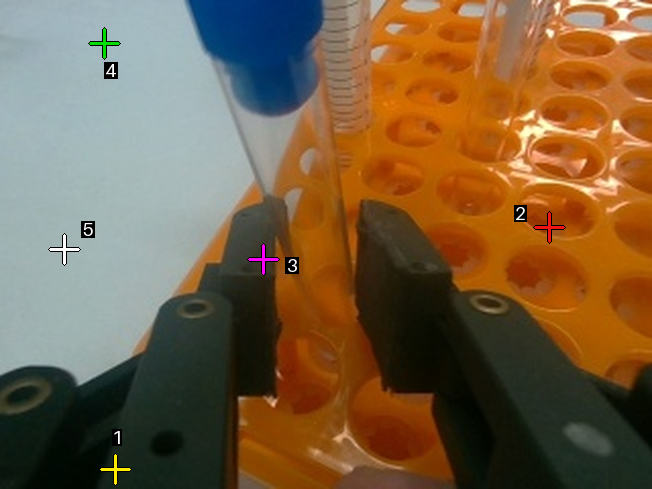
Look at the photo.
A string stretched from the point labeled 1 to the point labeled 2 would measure 12.3 centimeters.
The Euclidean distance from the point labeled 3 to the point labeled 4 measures 31.6 centimeters.
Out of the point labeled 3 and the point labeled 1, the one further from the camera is the point labeled 3.
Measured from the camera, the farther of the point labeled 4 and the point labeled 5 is the point labeled 4.
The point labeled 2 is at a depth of 12.9 centimeters.
